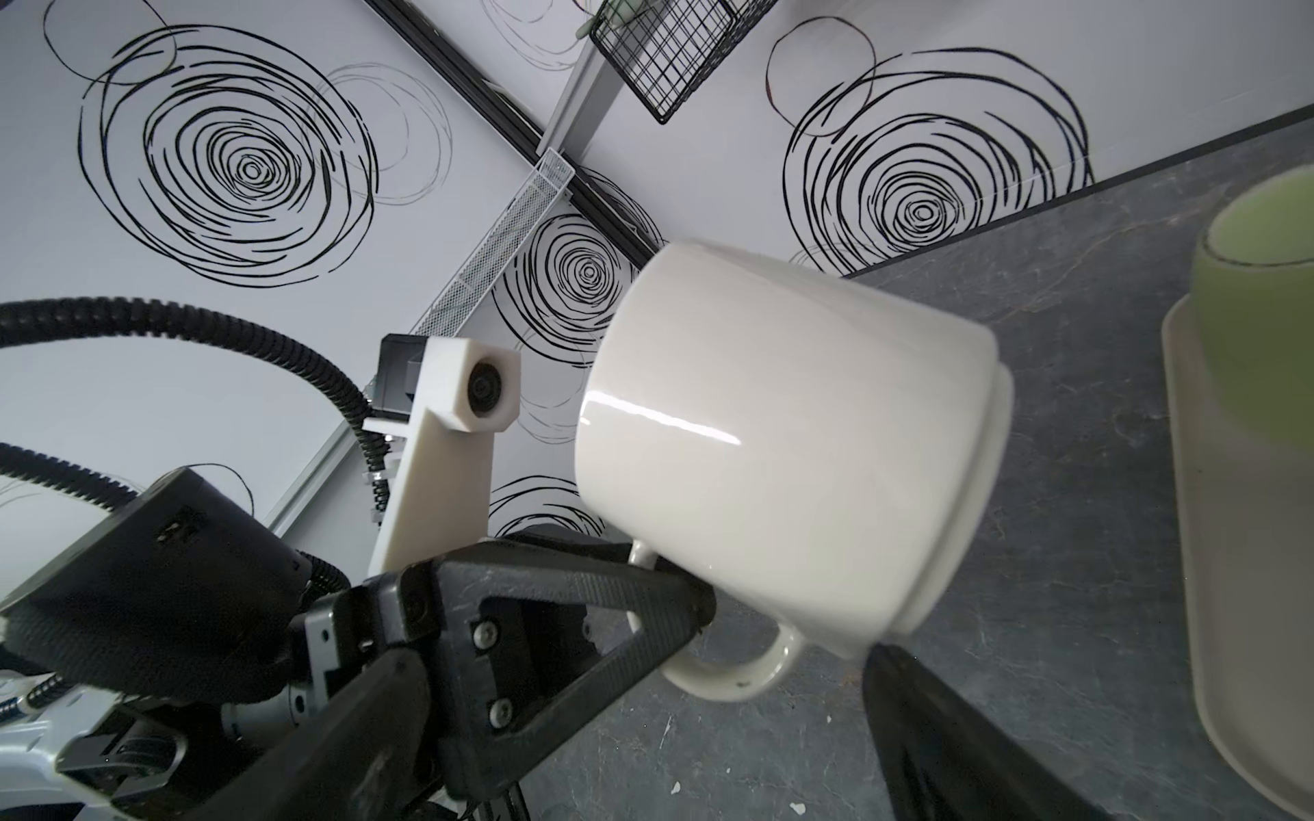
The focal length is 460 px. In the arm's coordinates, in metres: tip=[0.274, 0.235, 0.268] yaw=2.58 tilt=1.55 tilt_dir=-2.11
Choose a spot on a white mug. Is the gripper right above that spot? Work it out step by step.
White mug: at (796, 412)
Spot straight below the gripper: below the picture
Gap right in the picture: about 0.054 m
Gap up in the picture: about 0.021 m
Picture right, in the arm's axes = (cos(yaw), sin(yaw)) = (cos(2.58), sin(2.58)) = (-0.846, 0.533)
Picture up, in the arm's axes = (-sin(yaw), cos(yaw)) = (-0.533, -0.846)
Move = gap right * picture right + gap up * picture up = 0.054 * (-0.846, 0.533) + 0.021 * (-0.533, -0.846) = (-0.057, 0.011) m
New position = tip + move = (0.274, 0.235) + (-0.057, 0.011) = (0.217, 0.246) m
Length of the move = sqrt((-0.057)^2 + 0.011^2) = 0.058 m
Lined up (within 0.02 m)? 0.058 >= 0.02, so no
